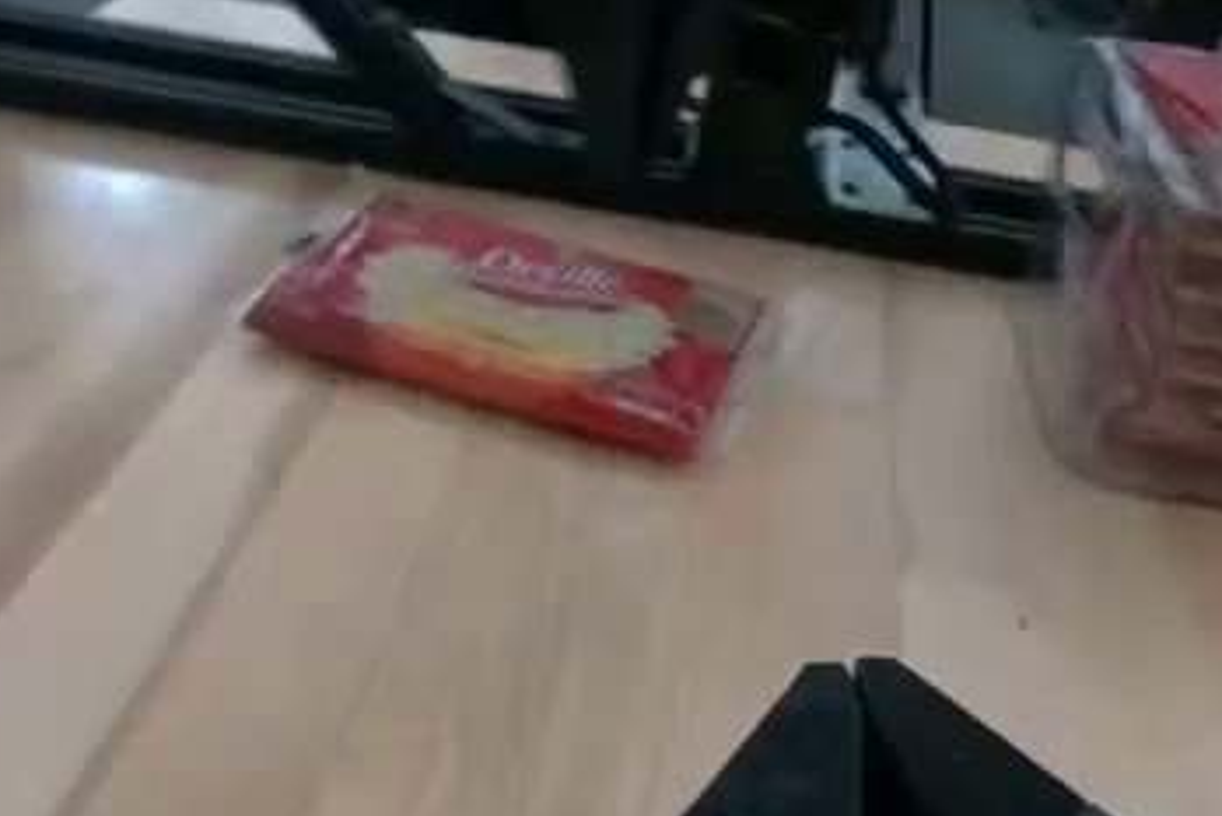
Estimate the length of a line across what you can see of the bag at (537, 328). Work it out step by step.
Real size: about 16.2 cm
Edges: (298, 254), (729, 388)
Size in pixels = sqrt((729 - 298)^2 + (388 - 254)^2) = 451 px
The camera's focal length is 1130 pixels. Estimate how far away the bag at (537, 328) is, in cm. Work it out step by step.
Distance = focal length * real size / size in pixels = 1130 * 16.2 / 451 = 40.6 cm
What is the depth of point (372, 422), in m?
0.361
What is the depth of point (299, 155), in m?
0.492
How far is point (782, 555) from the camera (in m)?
0.343
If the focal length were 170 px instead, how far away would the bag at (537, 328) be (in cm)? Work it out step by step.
Distance = focal length * real size / size in pixels = 170 * 16.2 / 451 = 6.1 cm
